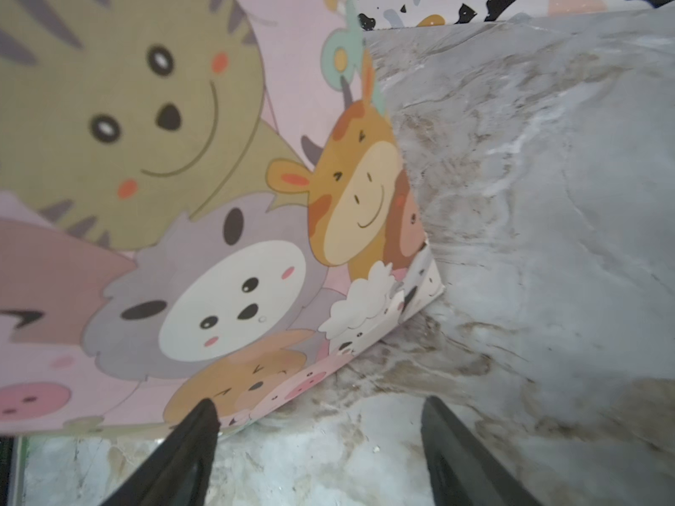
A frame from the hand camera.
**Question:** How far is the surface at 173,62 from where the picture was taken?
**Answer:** 6.4 cm

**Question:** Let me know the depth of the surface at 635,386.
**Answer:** 14.8 cm

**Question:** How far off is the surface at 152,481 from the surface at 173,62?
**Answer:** 8.9 cm

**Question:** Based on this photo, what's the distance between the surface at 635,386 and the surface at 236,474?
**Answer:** 23.3 cm

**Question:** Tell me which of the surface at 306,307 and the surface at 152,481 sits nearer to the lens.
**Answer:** the surface at 152,481

